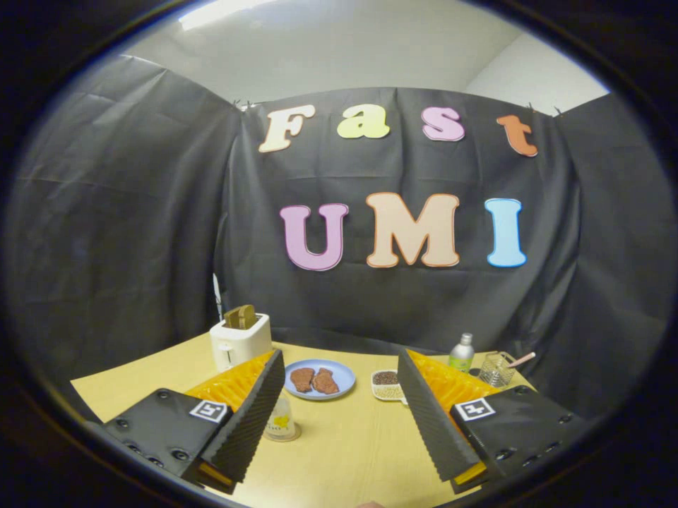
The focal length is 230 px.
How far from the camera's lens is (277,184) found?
3.288 feet

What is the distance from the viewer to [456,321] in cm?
74.3

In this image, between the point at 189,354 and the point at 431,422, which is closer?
the point at 431,422

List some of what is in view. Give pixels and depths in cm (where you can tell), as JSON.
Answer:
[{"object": "white toaster", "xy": [239, 341], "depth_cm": 50.4}, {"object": "bottle", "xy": [462, 352], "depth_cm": 42.3}, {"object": "small clear cup", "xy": [280, 421]}, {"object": "blue plate", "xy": [320, 379], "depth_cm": 53.5}, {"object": "clear glass jar", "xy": [496, 368]}, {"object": "small white dish", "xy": [388, 389], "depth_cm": 47.6}]

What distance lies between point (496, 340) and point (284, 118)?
5.008 ft

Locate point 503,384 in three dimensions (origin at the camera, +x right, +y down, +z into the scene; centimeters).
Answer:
(42.0, 37.9, 38.3)

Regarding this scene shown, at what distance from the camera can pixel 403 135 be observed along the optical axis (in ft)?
2.621

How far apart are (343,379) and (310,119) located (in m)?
1.229

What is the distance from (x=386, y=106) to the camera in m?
0.814

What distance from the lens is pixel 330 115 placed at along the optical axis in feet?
2.984

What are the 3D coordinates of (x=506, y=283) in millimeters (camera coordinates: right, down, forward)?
(605, 118, 670)

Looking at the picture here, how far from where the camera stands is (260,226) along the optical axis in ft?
3.317

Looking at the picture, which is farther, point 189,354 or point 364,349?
point 364,349

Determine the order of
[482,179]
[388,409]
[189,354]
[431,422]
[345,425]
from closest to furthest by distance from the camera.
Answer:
[431,422]
[345,425]
[388,409]
[189,354]
[482,179]

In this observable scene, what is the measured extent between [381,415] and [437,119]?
3.835ft

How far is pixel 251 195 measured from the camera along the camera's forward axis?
40.72 inches

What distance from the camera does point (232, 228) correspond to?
1055mm

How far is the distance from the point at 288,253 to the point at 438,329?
0.710m
